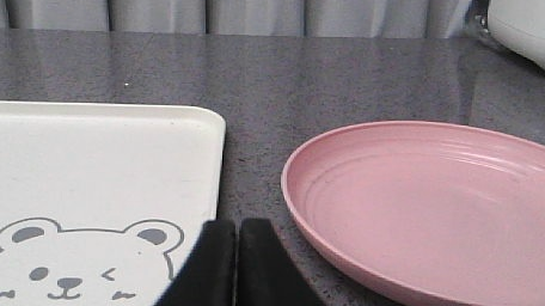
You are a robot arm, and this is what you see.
> Where is the pink plate left-right relative to the gripper fingers, and how far? A rough figure will do. Tell me briefly.
14 cm right, roughly.
> To point the jaws dead-on at the bear drawing, how much should they move horizontally and vertically in the gripper's frame? A rough figure will do. Tell me briefly.
Adjust 9 cm left and 11 cm down.
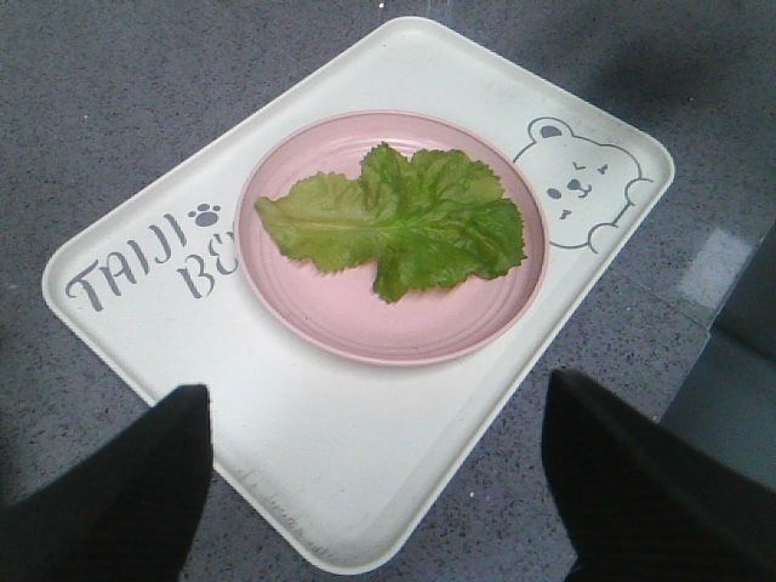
> Where is the pink plate left-right relative to the gripper fingers, and how far? A rough figure will do. Tell me briefly.
2 cm left, roughly.
> To point the jaws dead-on at the tray at column 341, row 448, how much should they move horizontally and vertically in the gripper's frame? A rough figure will do. Tell me briefly.
Adjust 2 cm left and 14 cm down.
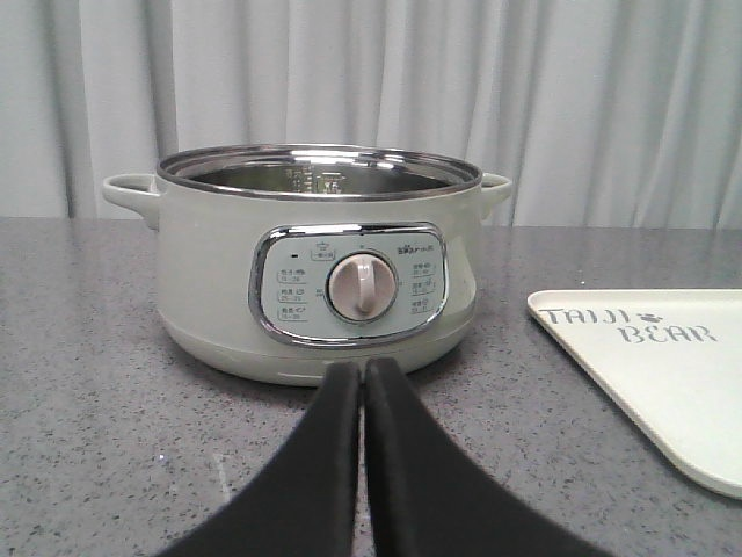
> Where is the tray left-right relative to the gripper fingers, and how far? A rough figure will do. Tell me briefly.
24 cm right, roughly.
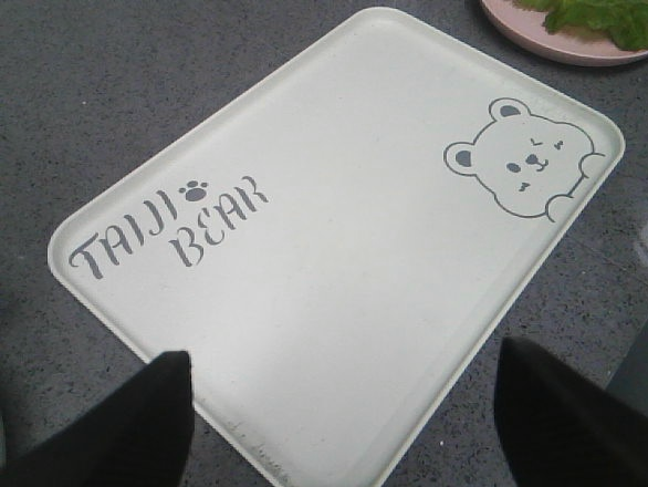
> Where is the winking bear drawing left-right relative to the gripper fingers, and how far? A rough figure will do. Tell me briefly.
15 cm right, roughly.
